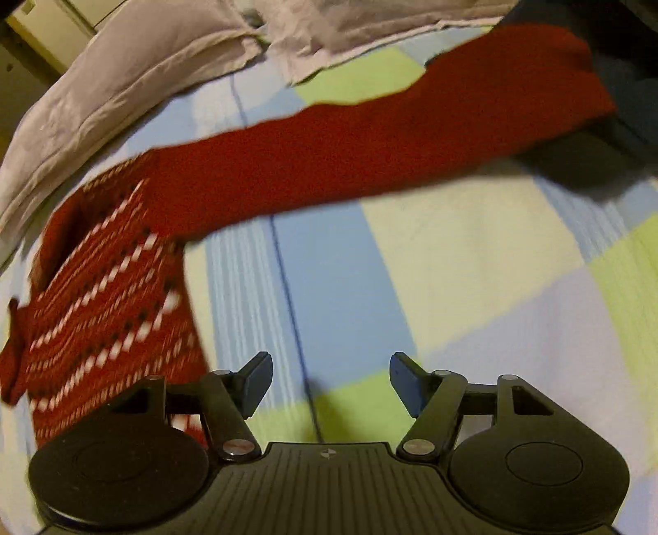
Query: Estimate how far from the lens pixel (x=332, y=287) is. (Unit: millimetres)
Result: About 228 mm.
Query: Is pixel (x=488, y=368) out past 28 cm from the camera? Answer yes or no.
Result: No.
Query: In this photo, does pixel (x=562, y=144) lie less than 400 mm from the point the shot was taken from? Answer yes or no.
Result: Yes.
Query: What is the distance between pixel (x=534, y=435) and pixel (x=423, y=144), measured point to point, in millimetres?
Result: About 237 mm.
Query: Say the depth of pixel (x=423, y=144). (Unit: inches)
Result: About 9.0 in.
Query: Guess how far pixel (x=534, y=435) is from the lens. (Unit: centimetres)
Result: About 5.4 cm.
